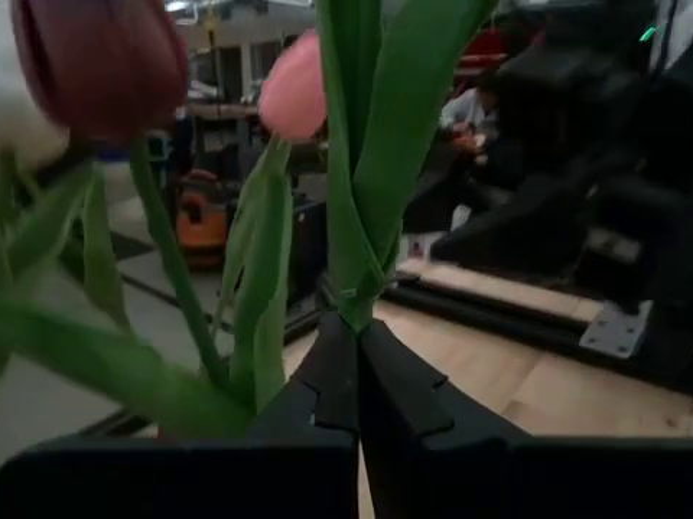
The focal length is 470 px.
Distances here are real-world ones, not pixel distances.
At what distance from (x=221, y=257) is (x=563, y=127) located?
8.804ft

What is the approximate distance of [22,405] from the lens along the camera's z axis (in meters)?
1.66

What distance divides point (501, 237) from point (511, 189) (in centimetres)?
6.3

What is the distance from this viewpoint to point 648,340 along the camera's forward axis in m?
0.53

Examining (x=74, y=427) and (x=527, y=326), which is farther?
(x=74, y=427)

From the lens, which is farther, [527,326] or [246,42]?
[246,42]

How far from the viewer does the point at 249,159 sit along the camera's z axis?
351.4 centimetres

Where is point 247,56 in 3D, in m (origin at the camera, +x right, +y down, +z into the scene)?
(-1.022, -2.087, 4.759)

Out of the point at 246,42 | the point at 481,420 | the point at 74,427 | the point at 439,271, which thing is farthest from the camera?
the point at 246,42

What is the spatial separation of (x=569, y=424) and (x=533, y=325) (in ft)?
0.56

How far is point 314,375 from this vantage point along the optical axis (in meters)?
0.08

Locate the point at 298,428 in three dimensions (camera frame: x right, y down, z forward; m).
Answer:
(-0.006, 0.022, 0.059)

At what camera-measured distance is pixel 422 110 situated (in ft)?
0.32

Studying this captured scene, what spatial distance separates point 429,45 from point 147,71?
61 millimetres

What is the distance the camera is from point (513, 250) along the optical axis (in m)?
0.26

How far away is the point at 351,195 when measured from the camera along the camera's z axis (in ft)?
0.34

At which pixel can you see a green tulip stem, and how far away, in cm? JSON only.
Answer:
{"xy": [350, 216], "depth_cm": 10.2}

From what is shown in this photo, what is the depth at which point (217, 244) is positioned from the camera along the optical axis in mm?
2739
